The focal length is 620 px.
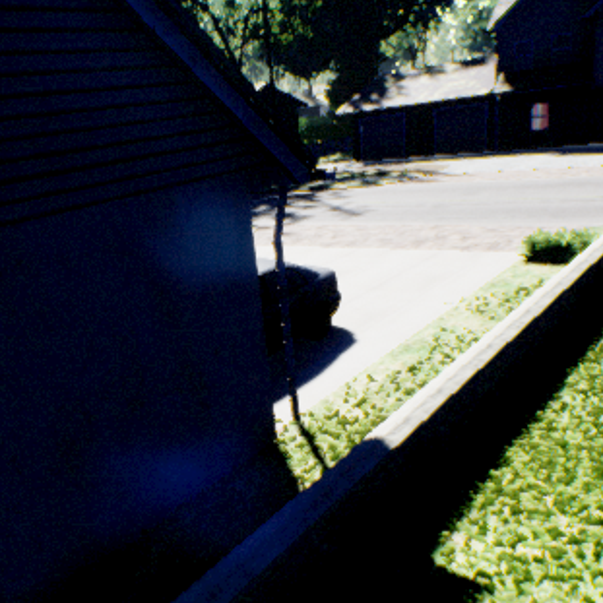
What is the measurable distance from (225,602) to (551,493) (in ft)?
12.8

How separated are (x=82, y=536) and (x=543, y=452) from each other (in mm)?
5162

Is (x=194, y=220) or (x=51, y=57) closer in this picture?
(x=51, y=57)

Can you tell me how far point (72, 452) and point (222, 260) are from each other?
2722mm

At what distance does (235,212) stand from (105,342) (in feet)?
7.48

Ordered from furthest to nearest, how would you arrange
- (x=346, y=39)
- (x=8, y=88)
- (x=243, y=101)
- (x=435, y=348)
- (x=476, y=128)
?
(x=346, y=39) > (x=476, y=128) > (x=435, y=348) > (x=243, y=101) > (x=8, y=88)

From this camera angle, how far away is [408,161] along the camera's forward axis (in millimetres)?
42825

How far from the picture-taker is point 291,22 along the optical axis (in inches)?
1857

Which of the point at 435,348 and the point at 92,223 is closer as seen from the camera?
the point at 92,223

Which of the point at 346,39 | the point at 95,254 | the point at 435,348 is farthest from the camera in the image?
the point at 346,39

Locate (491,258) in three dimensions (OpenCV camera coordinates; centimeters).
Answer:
(454, -98, 1626)

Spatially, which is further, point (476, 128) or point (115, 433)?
point (476, 128)

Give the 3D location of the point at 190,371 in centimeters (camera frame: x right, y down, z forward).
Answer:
(-126, 79, 679)

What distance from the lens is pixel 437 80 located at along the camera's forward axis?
148 feet

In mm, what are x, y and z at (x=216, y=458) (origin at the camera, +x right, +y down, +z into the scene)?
(-1050, 1901, 7267)

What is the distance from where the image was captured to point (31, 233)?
5070 millimetres

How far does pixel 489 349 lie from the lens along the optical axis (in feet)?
27.9

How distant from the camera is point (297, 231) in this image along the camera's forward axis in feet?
74.4

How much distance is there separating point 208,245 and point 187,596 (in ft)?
12.4

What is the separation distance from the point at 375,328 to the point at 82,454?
24.2 ft

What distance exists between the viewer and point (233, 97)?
6.42m

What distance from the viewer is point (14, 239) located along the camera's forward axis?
4.94 meters

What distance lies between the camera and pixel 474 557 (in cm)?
583
